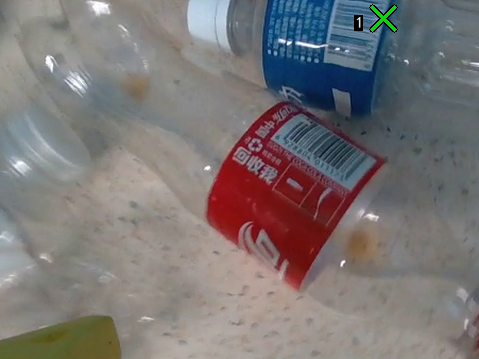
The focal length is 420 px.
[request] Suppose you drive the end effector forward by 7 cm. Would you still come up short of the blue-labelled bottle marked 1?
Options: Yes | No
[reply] Yes
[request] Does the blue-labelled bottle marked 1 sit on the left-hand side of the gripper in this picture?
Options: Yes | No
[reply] No
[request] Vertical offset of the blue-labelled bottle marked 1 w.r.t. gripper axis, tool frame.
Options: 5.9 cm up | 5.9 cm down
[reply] 5.9 cm up
